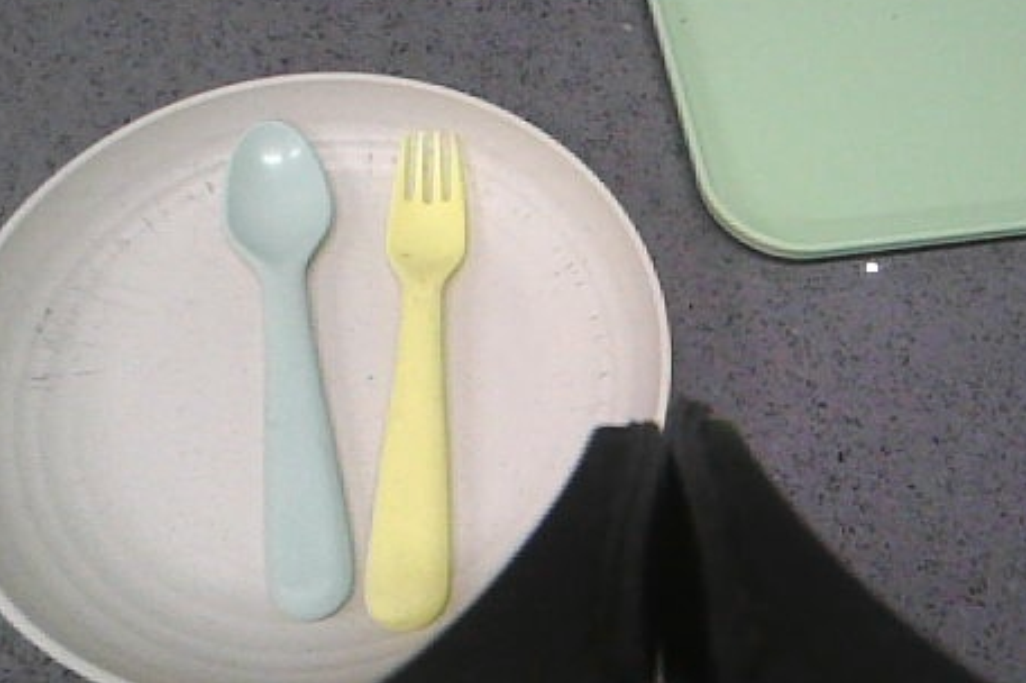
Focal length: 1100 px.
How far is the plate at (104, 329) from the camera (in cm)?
29.8
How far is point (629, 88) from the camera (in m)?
0.41
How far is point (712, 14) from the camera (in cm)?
43.5
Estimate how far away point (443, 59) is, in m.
0.41
